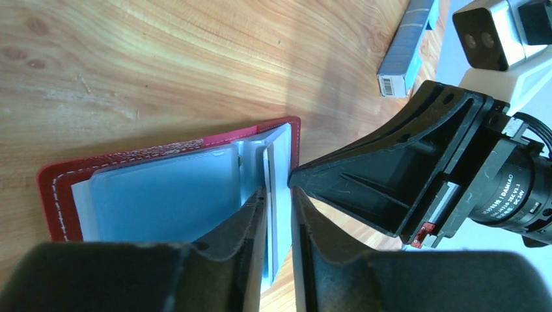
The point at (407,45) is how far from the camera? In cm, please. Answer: 33.1 centimetres
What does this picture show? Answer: A wrist camera looks down at a wood-grain tabletop where a black gripper touches a light blue item with dark red, white-stitched edging, while another robot arm with a black gripper reaches in from the right.
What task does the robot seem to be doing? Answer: It seems to be handling or opening a light blue and dark red item that looks like a wallet or folder.
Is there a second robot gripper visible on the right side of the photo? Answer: Yes, a second black gripper comes in from the right.
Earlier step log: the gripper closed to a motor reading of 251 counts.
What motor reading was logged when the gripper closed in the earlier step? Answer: 251 counts
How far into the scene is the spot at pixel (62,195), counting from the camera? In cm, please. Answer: 9.5 centimetres
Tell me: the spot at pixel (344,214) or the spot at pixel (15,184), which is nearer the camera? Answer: the spot at pixel (15,184)
